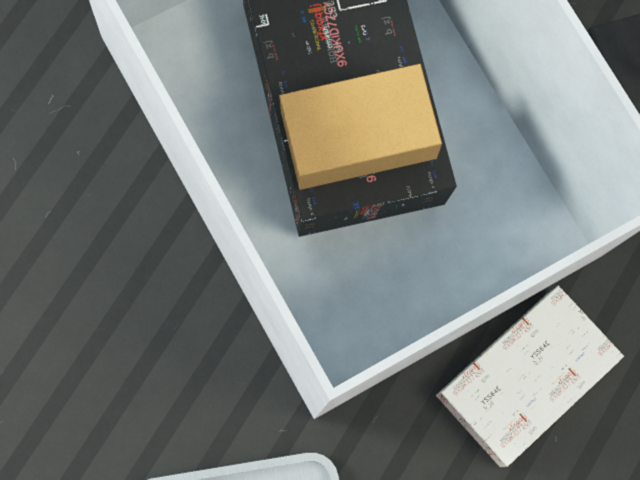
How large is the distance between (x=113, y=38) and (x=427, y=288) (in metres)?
0.347

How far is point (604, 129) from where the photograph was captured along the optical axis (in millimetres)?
898

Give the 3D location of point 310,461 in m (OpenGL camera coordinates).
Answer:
(-0.008, -0.190, -0.995)

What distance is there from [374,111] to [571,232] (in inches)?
9.23

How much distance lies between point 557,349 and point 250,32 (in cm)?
39.8

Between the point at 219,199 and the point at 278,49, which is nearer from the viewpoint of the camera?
the point at 219,199

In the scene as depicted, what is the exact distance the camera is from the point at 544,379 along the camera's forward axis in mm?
992

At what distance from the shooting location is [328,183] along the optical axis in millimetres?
978

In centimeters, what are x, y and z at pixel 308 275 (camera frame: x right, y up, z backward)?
(-1.0, -3.2, -102.9)

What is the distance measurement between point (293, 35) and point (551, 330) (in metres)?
0.339

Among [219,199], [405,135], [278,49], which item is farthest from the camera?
[278,49]

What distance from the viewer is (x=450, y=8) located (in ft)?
3.522

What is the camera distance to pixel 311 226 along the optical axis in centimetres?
100.3

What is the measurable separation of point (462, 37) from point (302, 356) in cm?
40.7

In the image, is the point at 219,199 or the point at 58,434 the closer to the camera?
the point at 219,199

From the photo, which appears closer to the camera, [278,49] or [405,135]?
[405,135]

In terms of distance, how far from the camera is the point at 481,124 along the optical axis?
1067mm

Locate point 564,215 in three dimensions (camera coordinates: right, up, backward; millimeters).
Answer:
(222, 22, -1053)

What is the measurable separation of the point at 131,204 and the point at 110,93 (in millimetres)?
106

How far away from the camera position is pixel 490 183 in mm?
1055

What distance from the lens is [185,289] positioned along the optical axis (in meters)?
1.023

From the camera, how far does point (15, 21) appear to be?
3.499 ft

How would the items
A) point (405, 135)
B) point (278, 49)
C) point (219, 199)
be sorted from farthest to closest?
point (278, 49) > point (405, 135) > point (219, 199)
